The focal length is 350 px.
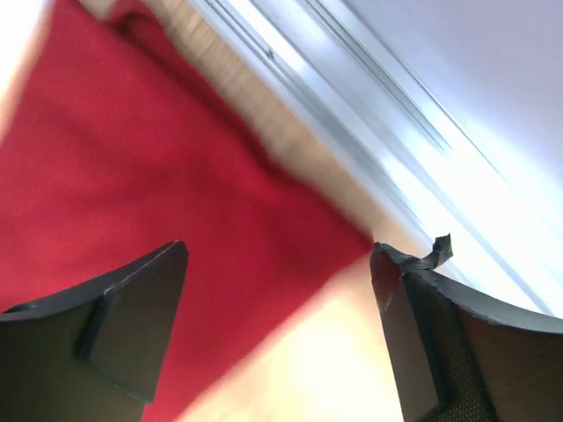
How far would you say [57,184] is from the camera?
245mm

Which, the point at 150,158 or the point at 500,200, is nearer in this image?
the point at 500,200

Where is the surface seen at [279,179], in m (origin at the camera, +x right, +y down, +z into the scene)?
(-0.002, -0.019, 0.216)

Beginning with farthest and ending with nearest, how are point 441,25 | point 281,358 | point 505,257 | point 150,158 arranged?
point 281,358
point 150,158
point 505,257
point 441,25

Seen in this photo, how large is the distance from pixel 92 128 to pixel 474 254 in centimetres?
25.8

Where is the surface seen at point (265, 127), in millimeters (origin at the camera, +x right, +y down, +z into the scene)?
(-11, -51, 211)

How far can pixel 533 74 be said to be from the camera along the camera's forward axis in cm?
17.3

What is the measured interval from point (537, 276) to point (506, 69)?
0.12 meters

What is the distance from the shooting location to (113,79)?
219mm

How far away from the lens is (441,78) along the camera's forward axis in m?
0.18

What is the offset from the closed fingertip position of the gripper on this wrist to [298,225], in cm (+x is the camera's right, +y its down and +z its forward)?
(1.3, -0.8, 7.2)

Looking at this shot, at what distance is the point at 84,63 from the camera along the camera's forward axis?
0.22m

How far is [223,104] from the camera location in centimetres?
21.2

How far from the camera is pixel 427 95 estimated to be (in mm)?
185

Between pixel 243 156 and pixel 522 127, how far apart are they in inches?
6.14

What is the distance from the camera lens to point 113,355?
88 mm

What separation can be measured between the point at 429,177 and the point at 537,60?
0.250ft

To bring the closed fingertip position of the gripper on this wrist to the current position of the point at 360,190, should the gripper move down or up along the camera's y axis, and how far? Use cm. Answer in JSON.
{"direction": "up", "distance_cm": 3.0}

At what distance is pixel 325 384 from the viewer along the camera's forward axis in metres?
0.25

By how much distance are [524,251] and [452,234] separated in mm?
41

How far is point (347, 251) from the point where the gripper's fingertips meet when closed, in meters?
0.08

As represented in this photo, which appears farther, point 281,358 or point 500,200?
point 281,358

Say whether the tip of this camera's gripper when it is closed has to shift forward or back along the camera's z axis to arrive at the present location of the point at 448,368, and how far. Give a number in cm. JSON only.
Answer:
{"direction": "back", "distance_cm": 6.7}

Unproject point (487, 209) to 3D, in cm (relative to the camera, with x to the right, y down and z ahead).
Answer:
(11.8, -0.1, 19.7)

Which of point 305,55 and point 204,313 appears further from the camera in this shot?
point 204,313

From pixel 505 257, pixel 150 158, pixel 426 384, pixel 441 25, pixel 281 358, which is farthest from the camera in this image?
pixel 281 358

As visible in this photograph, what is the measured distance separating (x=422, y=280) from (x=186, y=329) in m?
0.20
